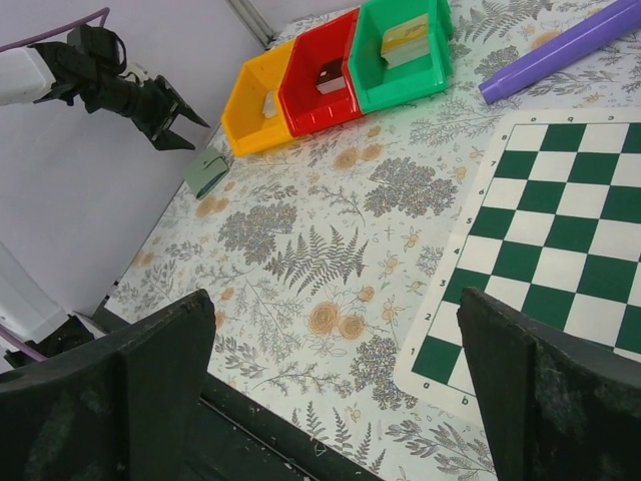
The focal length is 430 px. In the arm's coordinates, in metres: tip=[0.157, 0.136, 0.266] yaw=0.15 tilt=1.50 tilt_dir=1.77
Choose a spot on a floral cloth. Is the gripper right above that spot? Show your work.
Floral cloth: pixel (308, 243)
Going straight down, the gripper lands at: (515, 436)
Offset right in the image ~ -0.204 m
Offset up in the image ~ 0.257 m
Image right, in the arm's axes = (cos(yaw), sin(yaw)) = (cos(0.15), sin(0.15)) = (0.989, 0.149)
Image up, in the arm's axes = (-sin(yaw), cos(yaw)) = (-0.149, 0.989)
Move = offset right * image right + offset up * image up = -0.204 * (0.989, 0.149) + 0.257 * (-0.149, 0.989) = (-0.240, 0.224) m
New position = tip + move = (0.157, 0.136) + (-0.240, 0.224) = (-0.083, 0.360) m
Length of the move = sqrt((-0.240)**2 + 0.224**2) = 0.328 m
Lined up (within 0.02 m)? 0.328 >= 0.02, so no
